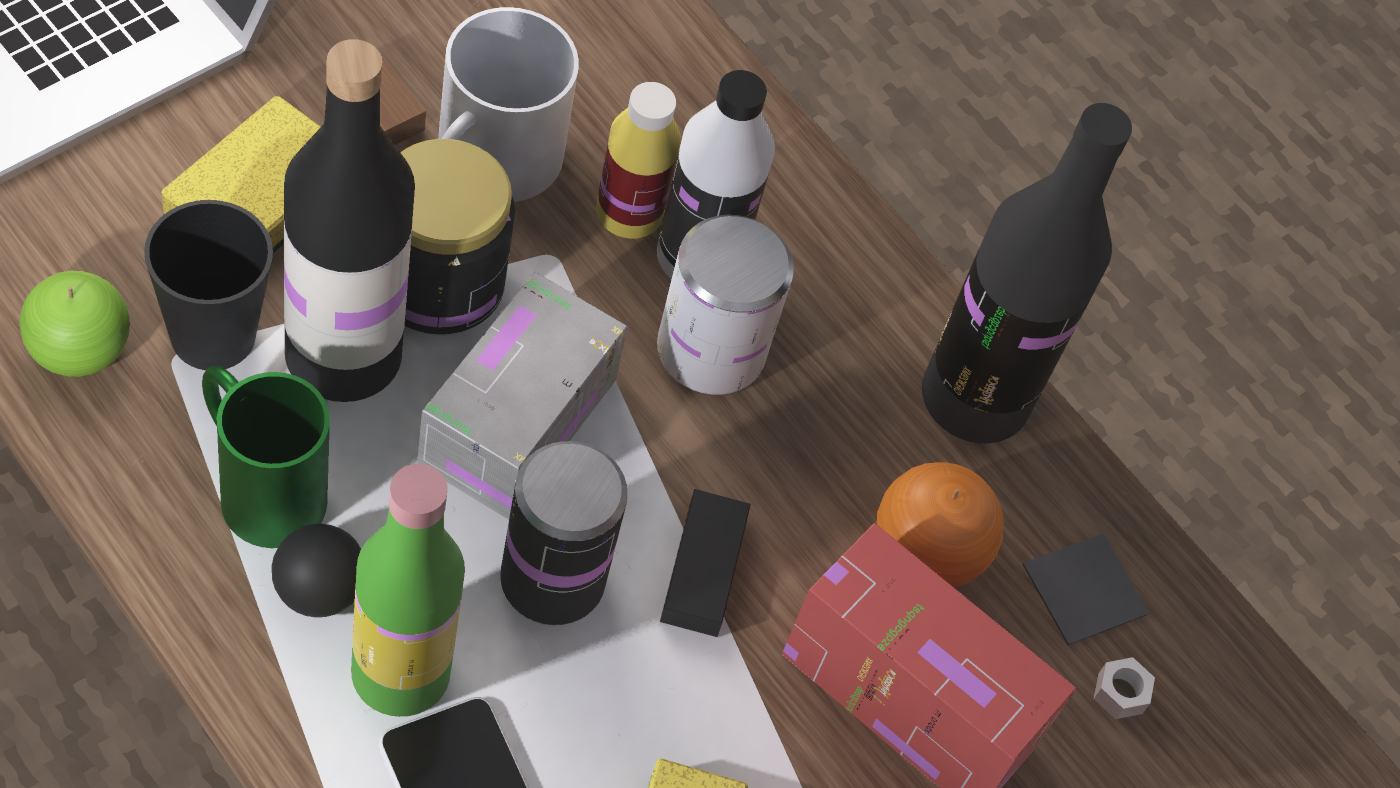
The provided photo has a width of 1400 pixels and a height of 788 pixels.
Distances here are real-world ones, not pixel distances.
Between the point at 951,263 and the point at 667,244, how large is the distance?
1274 millimetres

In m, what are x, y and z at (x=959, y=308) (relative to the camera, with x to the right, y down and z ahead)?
(0.165, -0.054, 1.511)

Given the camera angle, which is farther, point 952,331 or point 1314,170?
point 1314,170

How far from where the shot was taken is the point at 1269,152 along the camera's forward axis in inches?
117.75

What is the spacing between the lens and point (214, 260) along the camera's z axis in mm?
1519

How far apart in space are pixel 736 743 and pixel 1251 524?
1.39 metres

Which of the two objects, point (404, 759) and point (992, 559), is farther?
point (992, 559)

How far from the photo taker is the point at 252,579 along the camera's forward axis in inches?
57.36

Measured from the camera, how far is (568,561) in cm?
139.3

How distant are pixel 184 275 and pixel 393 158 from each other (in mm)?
223

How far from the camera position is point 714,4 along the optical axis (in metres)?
2.98

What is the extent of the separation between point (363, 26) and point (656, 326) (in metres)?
0.32

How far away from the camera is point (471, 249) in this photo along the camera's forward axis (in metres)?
1.49

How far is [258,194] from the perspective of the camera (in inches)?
61.63

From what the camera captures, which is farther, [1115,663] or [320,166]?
[1115,663]

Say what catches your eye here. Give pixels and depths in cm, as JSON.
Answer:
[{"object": "tile", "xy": [1085, 589], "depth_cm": 153.8}, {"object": "can", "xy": [562, 532], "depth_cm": 136.8}]

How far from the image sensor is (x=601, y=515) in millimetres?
1377

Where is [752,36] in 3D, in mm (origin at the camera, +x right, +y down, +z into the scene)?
(65, -446, 2964)
